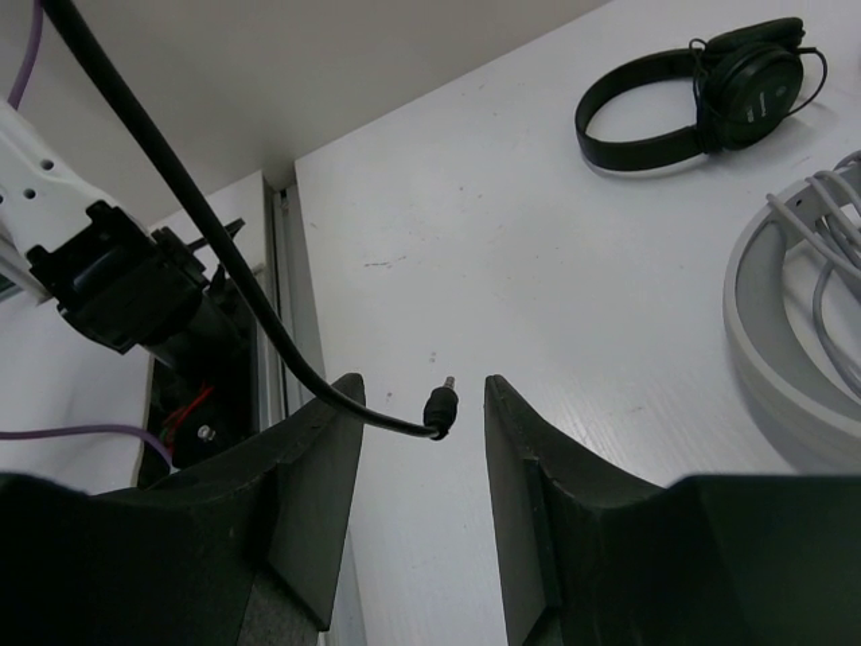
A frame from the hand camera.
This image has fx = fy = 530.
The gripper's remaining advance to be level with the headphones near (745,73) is 11 inches.
